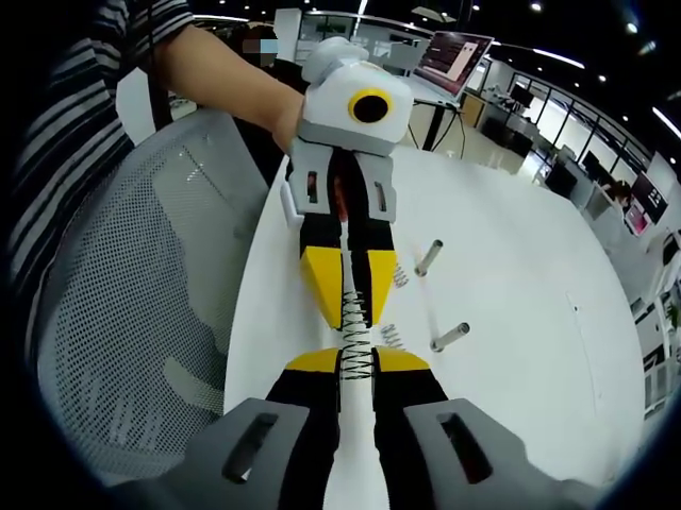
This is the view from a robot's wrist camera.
In this photo, does the spot at pixel x=358, y=419 lie less than 14 inches from the point the shot was taken from? Yes or no?
Answer:
Yes.
please estimate depth for the spot at pixel x=477, y=199
Measure in inches. Just the number.
Answer:
17.2
How far from the camera would you say the spot at pixel x=529, y=238 is (inches)? Just the number.
Answer:
15.2
What's the range from the camera to the spot at pixel x=271, y=258 (inches)? Just the number.
Answer:
10.5
Distance from camera: which is greater, the spot at pixel x=415, y=162 or the spot at pixel x=378, y=186?
Answer:
spot at pixel x=415, y=162
